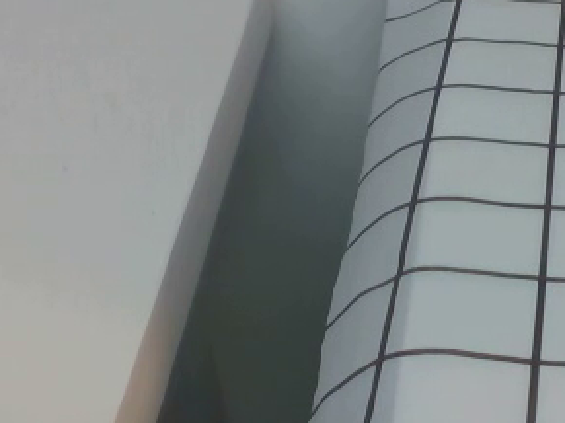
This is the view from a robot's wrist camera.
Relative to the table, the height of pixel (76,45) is zero centimetres.
